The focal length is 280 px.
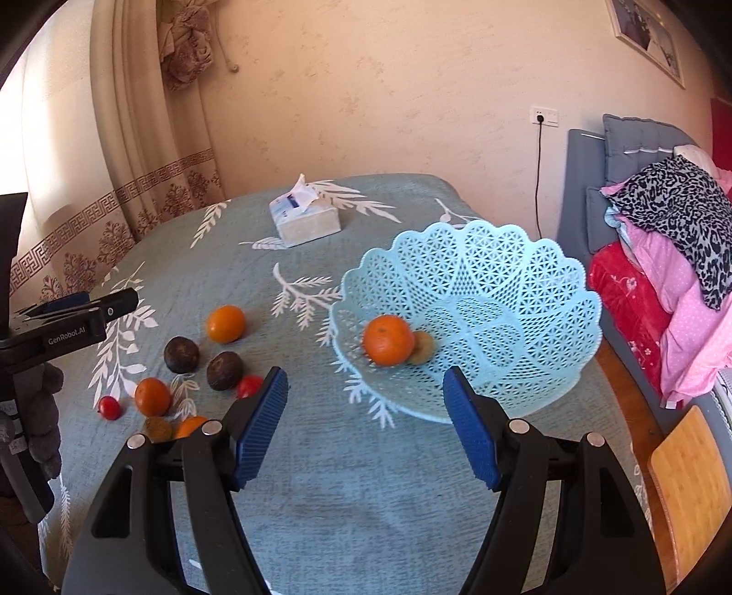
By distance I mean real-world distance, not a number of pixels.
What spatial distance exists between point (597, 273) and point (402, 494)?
4.564 feet

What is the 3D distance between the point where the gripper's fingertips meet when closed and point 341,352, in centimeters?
6.0

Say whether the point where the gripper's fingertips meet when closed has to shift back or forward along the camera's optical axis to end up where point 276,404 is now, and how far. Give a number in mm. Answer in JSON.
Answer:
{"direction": "back", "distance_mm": 31}

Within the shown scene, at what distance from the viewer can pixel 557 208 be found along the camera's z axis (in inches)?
47.87

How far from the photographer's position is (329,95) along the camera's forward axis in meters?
0.917

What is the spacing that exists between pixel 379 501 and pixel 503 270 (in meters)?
0.237

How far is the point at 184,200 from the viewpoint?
30.34 inches

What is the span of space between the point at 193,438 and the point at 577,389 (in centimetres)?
24.7

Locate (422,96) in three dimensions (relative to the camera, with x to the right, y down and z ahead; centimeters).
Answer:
(25.1, -84.6, 92.6)

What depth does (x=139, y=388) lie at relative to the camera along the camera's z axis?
19.4 centimetres

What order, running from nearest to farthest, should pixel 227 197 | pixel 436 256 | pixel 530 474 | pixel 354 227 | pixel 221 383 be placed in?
1. pixel 530 474
2. pixel 221 383
3. pixel 436 256
4. pixel 354 227
5. pixel 227 197

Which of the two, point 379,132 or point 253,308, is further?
point 379,132

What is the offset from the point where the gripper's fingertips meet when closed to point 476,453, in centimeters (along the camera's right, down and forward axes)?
(3.4, 1.1, -5.6)

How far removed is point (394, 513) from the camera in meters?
0.137

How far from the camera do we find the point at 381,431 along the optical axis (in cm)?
18.7

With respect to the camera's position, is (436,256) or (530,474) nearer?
(530,474)

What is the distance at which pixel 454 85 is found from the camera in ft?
2.912

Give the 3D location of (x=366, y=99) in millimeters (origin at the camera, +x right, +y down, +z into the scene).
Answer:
(17, -819, 933)

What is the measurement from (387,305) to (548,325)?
0.498 feet

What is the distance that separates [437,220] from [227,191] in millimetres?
1090

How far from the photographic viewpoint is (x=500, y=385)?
0.192 meters

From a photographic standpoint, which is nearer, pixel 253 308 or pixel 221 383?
pixel 221 383

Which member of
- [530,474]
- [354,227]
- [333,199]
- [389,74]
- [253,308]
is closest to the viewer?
[530,474]

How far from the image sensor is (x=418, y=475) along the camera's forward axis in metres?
0.156

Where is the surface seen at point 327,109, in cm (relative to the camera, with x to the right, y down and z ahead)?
(-14.4, -78.2, 95.2)

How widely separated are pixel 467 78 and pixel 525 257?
1136 millimetres

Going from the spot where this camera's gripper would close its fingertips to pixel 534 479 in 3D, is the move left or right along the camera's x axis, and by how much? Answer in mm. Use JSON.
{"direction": "right", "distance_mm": 41}
